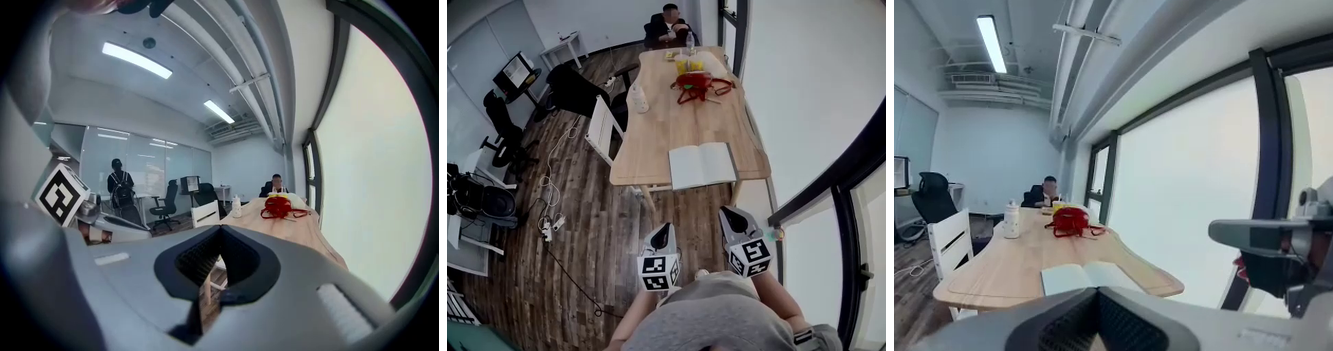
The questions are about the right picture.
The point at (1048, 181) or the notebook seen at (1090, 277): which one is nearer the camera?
The notebook seen at (1090, 277)
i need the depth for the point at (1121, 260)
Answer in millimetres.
Roughly 631 mm
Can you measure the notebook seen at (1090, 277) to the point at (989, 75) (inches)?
Roughly 151.4 in
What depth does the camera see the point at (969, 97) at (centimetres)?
Roughly 255.3 cm
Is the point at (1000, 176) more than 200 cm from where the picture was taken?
Yes
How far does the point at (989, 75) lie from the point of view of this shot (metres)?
Roughly 2.419 m
